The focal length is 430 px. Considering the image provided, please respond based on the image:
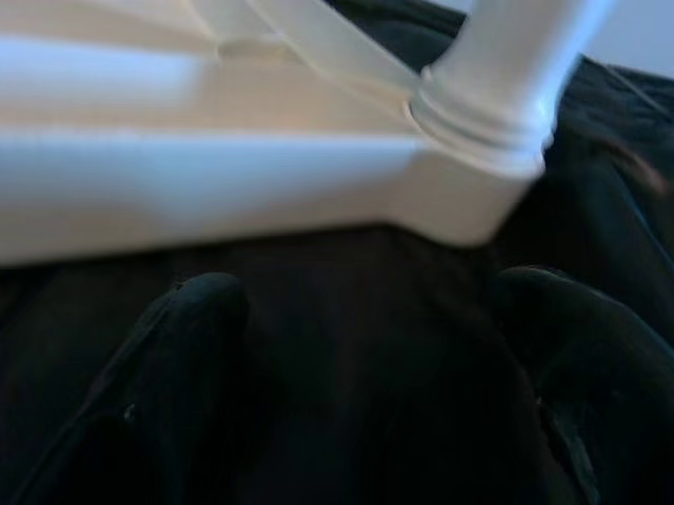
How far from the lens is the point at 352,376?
0.102 metres

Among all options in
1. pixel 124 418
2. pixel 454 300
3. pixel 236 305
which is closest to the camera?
pixel 124 418

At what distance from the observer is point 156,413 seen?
61 mm

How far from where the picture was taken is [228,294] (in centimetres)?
8.8

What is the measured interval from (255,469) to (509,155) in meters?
0.117

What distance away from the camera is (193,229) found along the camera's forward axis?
0.118 metres

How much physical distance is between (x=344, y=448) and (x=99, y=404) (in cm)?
5.1

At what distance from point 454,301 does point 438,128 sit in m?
0.057

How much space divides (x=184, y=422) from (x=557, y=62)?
0.447 ft

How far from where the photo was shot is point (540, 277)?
0.089m

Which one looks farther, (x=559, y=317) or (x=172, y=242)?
(x=172, y=242)

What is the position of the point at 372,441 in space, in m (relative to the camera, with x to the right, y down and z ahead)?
(0.008, 0.041, 0.091)

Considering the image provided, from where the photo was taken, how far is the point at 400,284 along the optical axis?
0.133m

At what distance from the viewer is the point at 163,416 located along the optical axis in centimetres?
6.3

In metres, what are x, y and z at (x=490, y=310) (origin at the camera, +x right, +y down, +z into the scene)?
(0.036, 0.015, 0.099)

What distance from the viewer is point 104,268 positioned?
111 millimetres

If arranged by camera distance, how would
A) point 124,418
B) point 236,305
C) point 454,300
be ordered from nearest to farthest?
1. point 124,418
2. point 236,305
3. point 454,300

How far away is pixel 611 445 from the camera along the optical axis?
0.209 feet

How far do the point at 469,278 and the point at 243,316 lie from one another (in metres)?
0.078

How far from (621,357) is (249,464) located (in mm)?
69

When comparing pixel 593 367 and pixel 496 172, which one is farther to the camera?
pixel 496 172

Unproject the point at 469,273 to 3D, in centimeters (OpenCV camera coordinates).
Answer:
(4.4, 0.8, 14.0)
